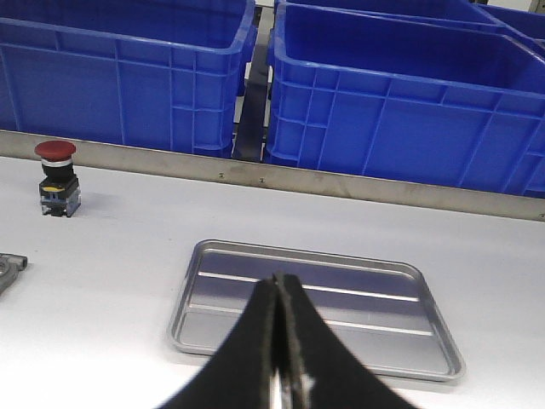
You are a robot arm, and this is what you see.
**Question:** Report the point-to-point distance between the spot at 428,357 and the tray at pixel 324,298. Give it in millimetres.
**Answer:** 99

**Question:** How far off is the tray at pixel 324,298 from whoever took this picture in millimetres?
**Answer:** 394

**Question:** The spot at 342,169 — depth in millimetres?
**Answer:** 592

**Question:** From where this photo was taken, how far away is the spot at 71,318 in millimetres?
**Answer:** 339

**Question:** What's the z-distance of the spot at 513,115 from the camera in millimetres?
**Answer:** 532

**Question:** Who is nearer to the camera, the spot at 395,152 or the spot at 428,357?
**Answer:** spot at 428,357

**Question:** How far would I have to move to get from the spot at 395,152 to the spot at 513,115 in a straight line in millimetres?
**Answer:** 147

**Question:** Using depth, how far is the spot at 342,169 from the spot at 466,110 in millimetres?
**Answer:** 171

